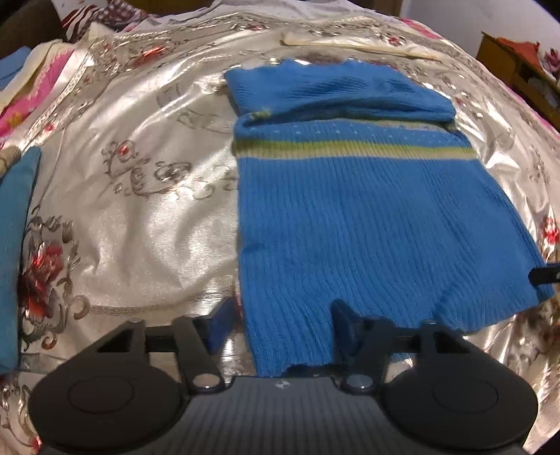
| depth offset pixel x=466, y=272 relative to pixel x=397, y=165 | -6.2 cm |
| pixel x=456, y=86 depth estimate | 40.5 cm |
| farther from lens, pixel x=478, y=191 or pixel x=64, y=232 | Pixel x=478, y=191 |
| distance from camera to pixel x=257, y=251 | 18.3 cm |
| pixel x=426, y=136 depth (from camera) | 28.8 cm |
